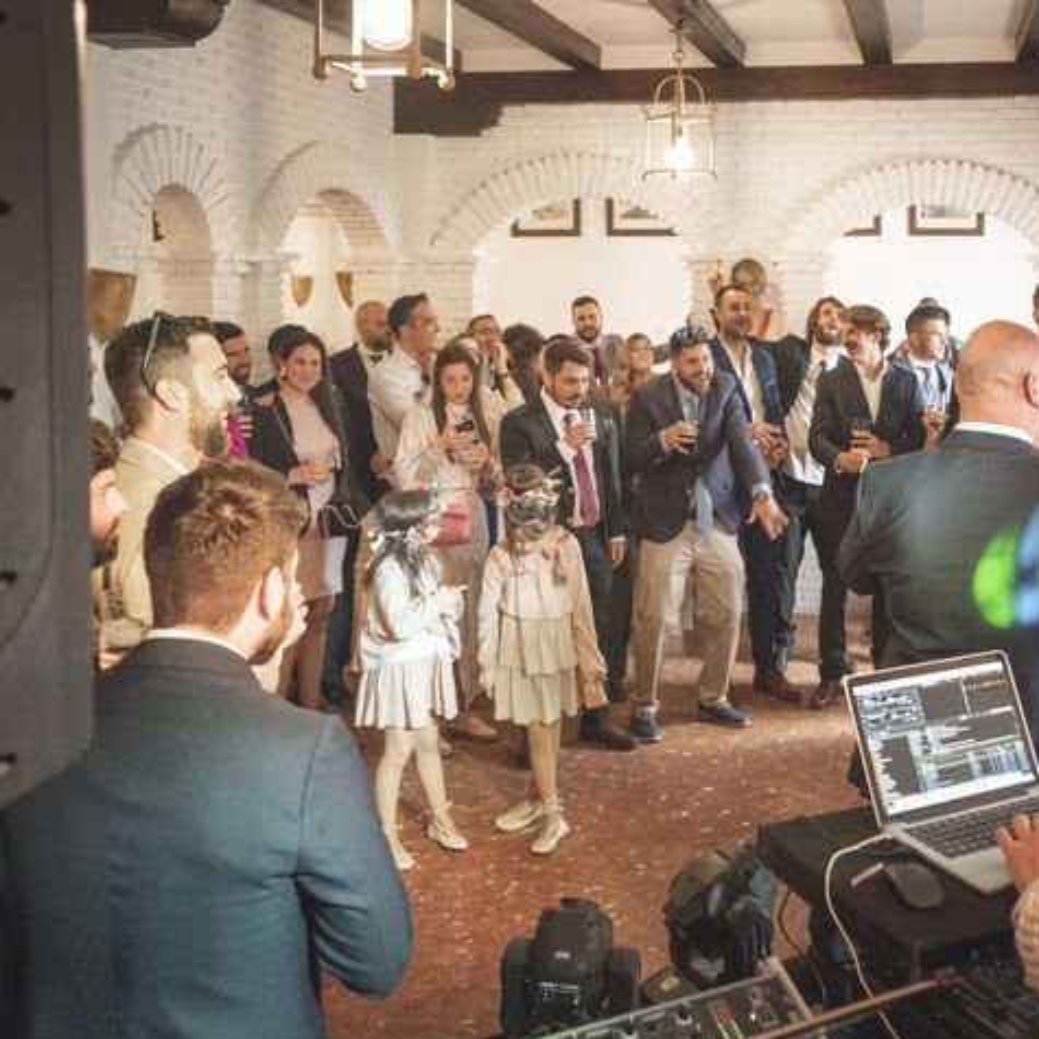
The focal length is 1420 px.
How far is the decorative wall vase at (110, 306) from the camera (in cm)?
596.1
